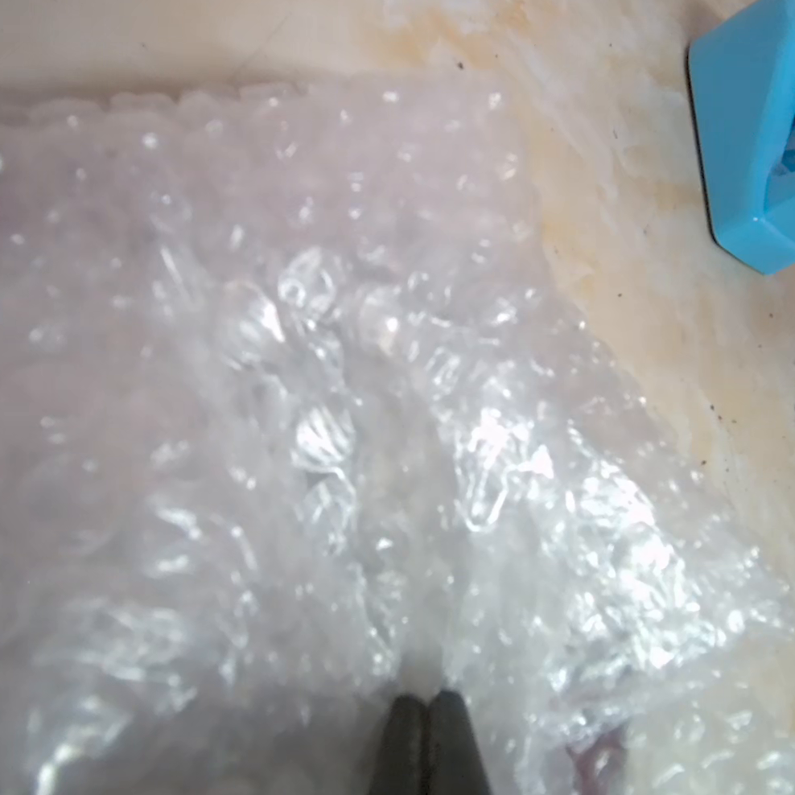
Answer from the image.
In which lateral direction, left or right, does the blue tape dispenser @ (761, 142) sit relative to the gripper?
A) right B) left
A
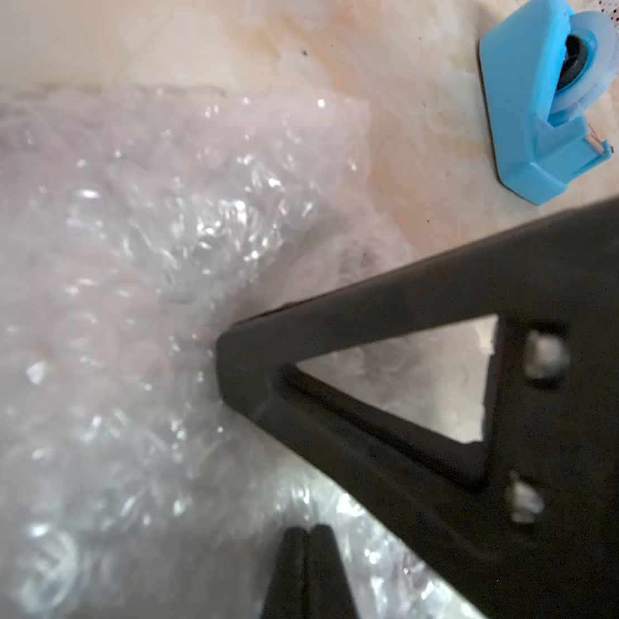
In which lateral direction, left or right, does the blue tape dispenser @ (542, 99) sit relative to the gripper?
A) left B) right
B
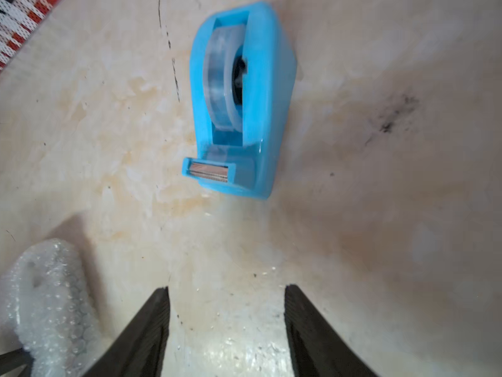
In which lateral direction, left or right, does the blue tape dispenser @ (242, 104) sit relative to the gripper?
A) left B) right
B
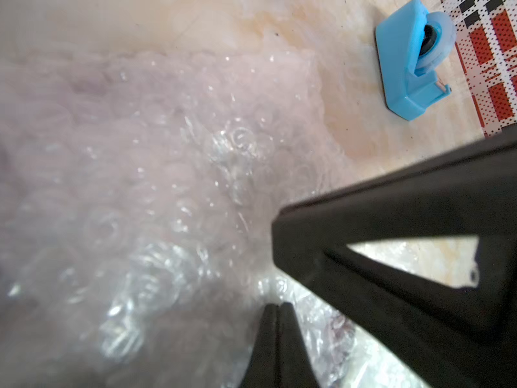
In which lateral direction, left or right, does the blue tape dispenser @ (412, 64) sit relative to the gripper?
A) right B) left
A
